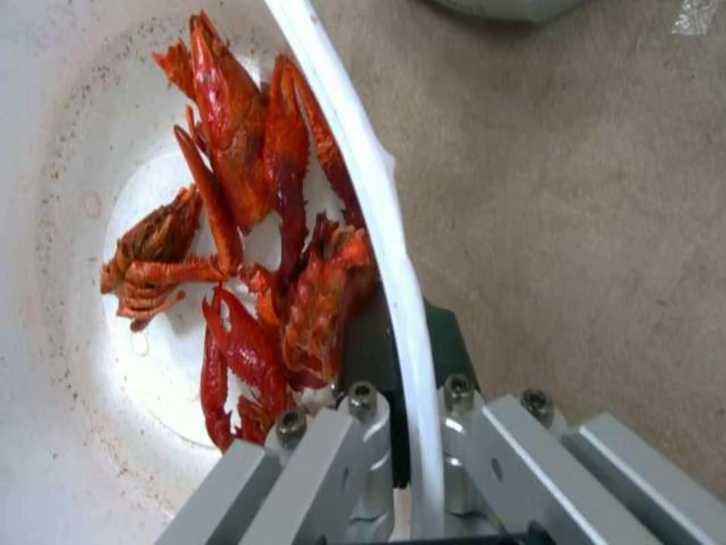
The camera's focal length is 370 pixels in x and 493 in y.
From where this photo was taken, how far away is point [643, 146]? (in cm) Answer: 60.2 centimeters.
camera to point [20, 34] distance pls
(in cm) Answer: 15.3 centimeters.
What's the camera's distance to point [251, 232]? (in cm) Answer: 15.7 centimeters.
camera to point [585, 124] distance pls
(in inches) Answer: 25.0 inches.
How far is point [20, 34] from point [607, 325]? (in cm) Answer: 76.1 centimeters.
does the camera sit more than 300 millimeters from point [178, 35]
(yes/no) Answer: No.
